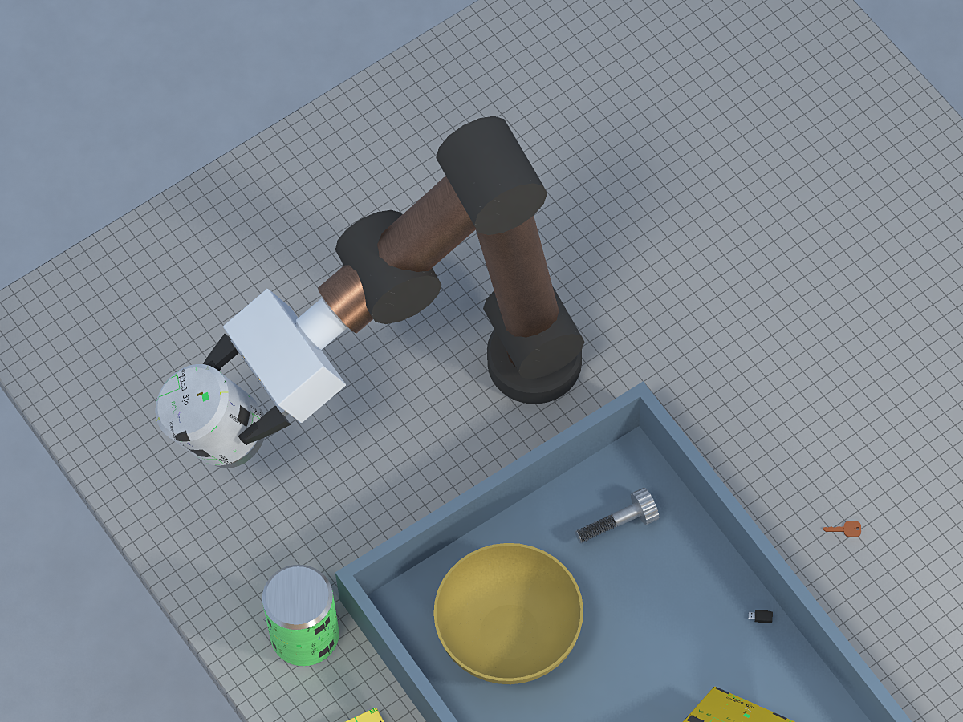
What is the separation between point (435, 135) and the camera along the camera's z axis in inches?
149.14

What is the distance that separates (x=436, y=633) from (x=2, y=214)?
4.270 feet

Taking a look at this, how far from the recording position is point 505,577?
3.505 meters

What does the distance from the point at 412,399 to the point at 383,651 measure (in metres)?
0.322

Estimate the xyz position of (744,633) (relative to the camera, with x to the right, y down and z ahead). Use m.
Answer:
(0.282, 0.292, 3.487)

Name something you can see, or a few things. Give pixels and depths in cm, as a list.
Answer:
- plug (761, 616): 348.8 cm
- key (847, 529): 354.0 cm

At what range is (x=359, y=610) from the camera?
344.9 cm

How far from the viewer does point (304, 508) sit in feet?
11.721

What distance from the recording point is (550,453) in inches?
138.43

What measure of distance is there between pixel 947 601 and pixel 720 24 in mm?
774

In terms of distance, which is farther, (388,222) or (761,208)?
(761,208)

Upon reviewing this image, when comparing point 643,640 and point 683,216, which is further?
point 683,216

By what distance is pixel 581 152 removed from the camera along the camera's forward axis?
3772 millimetres

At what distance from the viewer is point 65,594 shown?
426.1 cm

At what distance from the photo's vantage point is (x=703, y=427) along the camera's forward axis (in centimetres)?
360.5

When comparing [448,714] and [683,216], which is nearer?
[448,714]

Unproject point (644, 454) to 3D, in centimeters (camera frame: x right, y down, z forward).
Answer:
(17.9, 10.3, 358.8)

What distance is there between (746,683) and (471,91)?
804 millimetres
